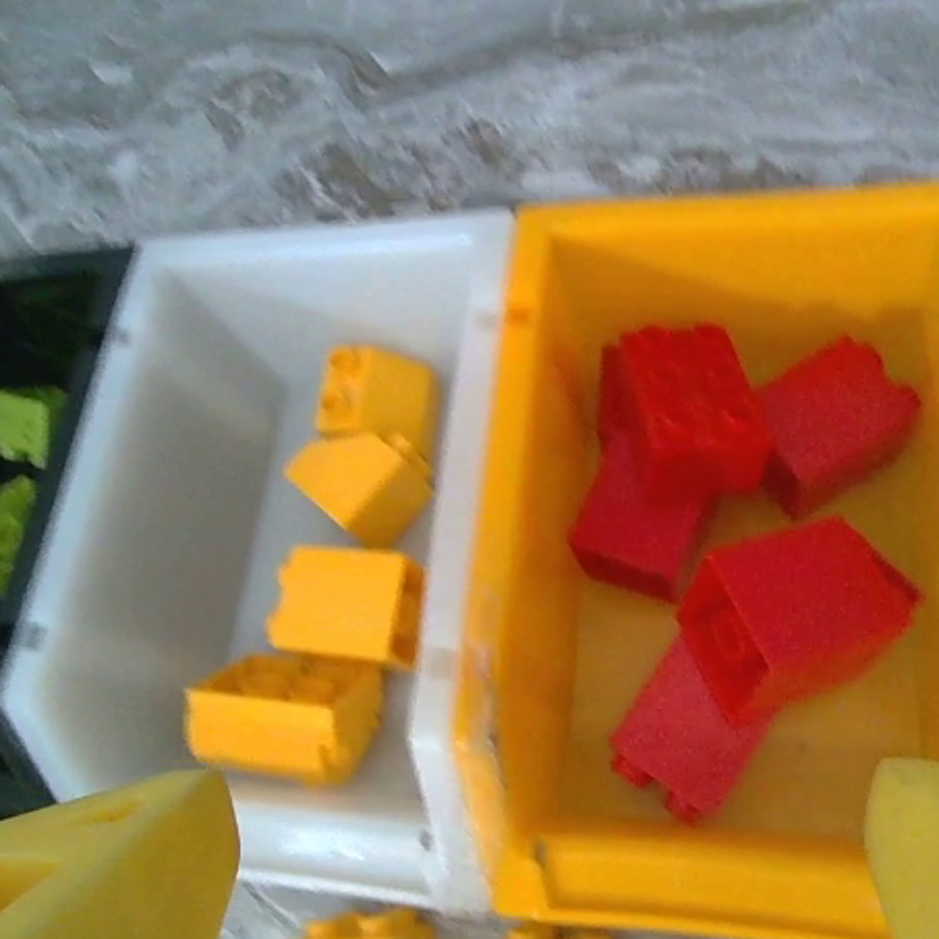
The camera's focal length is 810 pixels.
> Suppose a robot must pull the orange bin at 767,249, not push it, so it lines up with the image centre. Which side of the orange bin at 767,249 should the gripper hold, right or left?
Left.
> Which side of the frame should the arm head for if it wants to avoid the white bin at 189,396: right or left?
Right.
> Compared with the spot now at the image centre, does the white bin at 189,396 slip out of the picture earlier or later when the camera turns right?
Earlier.
